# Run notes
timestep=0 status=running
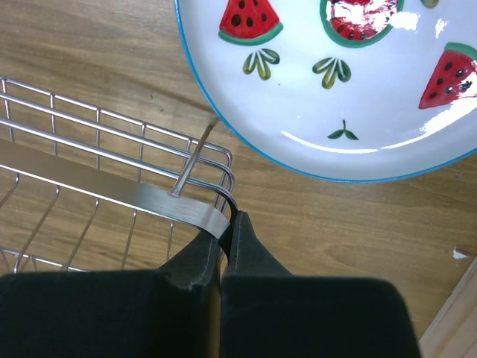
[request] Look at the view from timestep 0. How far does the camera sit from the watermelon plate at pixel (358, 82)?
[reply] About 6.8 in
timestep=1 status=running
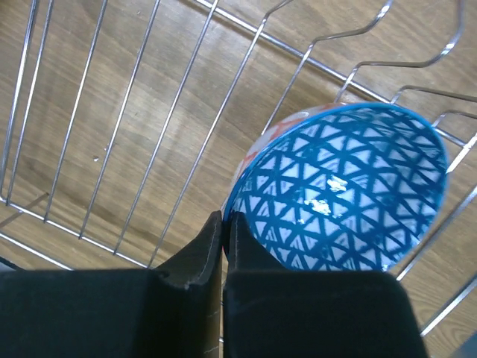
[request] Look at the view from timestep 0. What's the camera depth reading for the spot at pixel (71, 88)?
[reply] About 8.3 in
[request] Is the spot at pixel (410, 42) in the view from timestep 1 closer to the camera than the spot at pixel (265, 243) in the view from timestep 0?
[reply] Yes
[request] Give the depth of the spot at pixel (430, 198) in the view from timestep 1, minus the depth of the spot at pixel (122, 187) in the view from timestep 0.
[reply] 2.1 in
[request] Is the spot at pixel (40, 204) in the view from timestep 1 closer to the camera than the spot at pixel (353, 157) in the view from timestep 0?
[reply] No
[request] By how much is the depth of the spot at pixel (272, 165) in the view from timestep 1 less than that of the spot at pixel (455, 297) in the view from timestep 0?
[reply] 2.7 in
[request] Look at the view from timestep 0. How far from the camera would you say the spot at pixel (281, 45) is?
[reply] About 6.6 in
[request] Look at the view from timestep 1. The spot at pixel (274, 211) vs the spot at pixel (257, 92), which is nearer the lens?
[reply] The spot at pixel (274, 211)
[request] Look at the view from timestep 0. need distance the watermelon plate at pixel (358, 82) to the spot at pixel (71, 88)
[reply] About 7.8 in
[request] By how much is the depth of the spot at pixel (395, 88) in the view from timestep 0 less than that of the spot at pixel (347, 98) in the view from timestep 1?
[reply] 1.3 in
